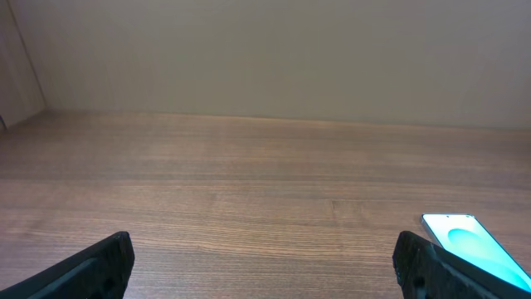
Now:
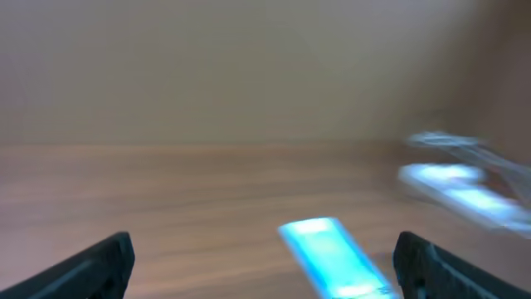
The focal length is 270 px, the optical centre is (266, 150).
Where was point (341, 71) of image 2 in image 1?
[506, 37]
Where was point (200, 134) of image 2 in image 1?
[320, 112]
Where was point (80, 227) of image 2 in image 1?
[218, 185]
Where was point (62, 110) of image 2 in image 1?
[204, 85]
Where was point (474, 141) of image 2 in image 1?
out of view
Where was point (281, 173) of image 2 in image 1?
[410, 158]
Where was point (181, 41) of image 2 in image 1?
[311, 15]
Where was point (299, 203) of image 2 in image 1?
[433, 194]
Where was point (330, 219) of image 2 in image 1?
[474, 216]
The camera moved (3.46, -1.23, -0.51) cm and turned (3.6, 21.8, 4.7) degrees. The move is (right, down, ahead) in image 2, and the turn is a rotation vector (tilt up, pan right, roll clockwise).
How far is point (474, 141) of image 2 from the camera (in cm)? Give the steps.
Match in image 1: out of view, so can't triangulate
Depth ~ 94.2 cm
